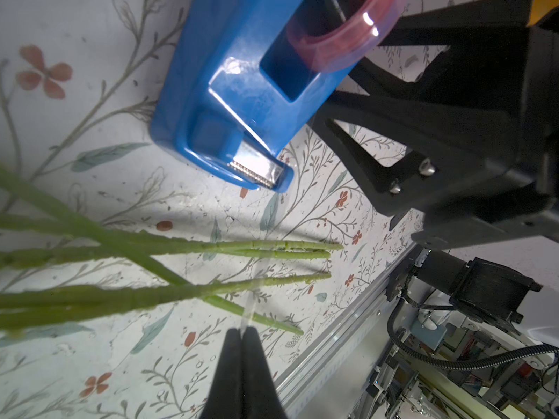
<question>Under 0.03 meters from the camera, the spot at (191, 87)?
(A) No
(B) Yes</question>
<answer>A</answer>
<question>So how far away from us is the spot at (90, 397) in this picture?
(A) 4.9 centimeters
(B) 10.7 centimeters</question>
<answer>B</answer>
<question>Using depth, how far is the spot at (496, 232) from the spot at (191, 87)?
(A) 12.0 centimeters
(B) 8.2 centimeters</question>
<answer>A</answer>
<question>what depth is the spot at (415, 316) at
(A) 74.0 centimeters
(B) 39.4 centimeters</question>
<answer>A</answer>
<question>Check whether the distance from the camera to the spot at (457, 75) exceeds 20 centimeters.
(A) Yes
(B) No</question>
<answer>B</answer>
